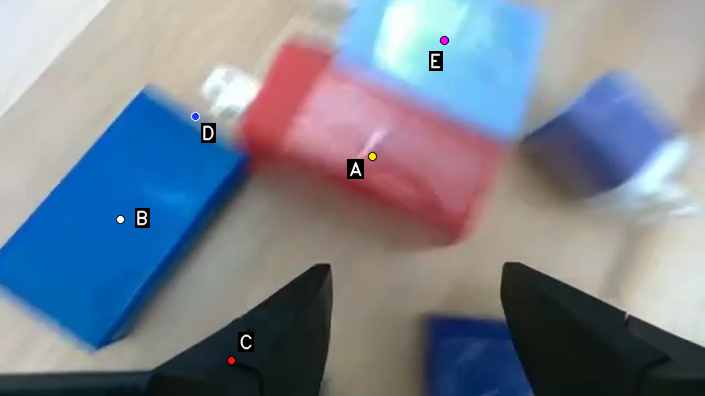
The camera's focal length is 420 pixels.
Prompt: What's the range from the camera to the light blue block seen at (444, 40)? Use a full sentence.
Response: Seen from the camera, the light blue block seen at (444, 40) lies at a depth of 11.6 cm.

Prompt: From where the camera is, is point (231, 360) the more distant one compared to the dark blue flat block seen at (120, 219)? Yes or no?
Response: no

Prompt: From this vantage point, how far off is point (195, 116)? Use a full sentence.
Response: From the look of it, point (195, 116) is 13.3 cm from the camera.

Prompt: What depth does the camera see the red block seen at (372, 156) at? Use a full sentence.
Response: The red block seen at (372, 156) has a depth from the camera of 10.9 cm.

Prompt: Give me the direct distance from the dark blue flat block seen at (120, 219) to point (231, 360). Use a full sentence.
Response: The dark blue flat block seen at (120, 219) and point (231, 360) are 6.6 cm apart.

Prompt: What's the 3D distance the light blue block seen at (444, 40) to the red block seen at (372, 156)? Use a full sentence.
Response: The light blue block seen at (444, 40) and the red block seen at (372, 156) sit about 4.0 cm from each other.

